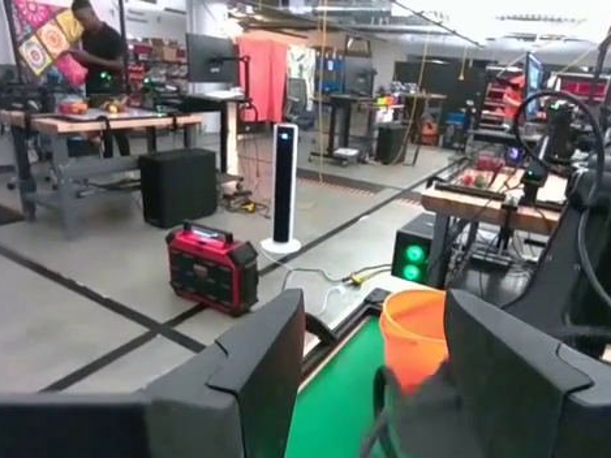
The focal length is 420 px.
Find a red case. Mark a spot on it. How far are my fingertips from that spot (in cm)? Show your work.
Where the fingertips would meet: at (380, 311), depth ≈ 11.0 cm
Red case: at (211, 266), depth ≈ 221.6 cm
Ahead = object depth − fingertip depth = 221.6 − 11.0 = 210.6 cm
Right of the fingertips ≈ -69.1 cm
Down from the fingertips ≈ 13.0 cm
Distance = √(ahead² + right² + down²) = √(210.6² + (-69.1)² + 13.0²) = 222.0 cm
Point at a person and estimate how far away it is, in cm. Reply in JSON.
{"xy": [98, 52], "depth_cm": 374.0}
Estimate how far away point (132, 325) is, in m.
2.150
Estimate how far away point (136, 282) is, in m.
2.553
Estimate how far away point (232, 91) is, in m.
3.952
